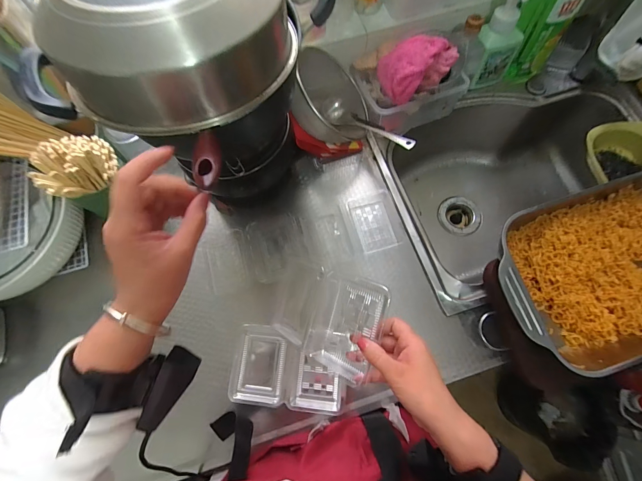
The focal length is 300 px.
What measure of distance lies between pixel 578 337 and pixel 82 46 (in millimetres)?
717

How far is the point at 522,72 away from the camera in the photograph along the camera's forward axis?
65.2 cm

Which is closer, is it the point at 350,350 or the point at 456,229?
the point at 350,350

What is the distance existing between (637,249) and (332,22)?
2.223 feet

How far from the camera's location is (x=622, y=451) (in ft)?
3.415

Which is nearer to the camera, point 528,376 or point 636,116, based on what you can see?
point 528,376

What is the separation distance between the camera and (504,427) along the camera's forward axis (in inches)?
43.92

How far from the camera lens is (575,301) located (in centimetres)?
47.3

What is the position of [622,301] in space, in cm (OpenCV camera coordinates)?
(47.0, 9.6, 47.3)

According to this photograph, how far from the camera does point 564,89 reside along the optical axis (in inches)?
26.22

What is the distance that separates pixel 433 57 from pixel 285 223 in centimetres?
38.7

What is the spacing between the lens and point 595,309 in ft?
1.539

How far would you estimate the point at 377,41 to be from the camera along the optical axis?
560mm

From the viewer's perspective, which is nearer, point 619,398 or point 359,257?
point 359,257

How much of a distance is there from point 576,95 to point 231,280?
34.19 inches

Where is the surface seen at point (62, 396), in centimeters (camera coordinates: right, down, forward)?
(-18.6, 11.3, 21.8)

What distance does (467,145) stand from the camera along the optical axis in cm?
81.2

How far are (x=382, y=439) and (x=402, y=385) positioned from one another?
135 millimetres

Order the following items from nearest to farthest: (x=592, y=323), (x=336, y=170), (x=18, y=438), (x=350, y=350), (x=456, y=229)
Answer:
(x=18, y=438)
(x=350, y=350)
(x=592, y=323)
(x=336, y=170)
(x=456, y=229)

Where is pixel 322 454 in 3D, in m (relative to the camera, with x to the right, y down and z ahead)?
(0.002, 0.255, 0.361)

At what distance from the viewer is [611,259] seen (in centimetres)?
48.8

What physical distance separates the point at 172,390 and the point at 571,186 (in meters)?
0.961

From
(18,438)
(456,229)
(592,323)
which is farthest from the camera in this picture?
(456,229)
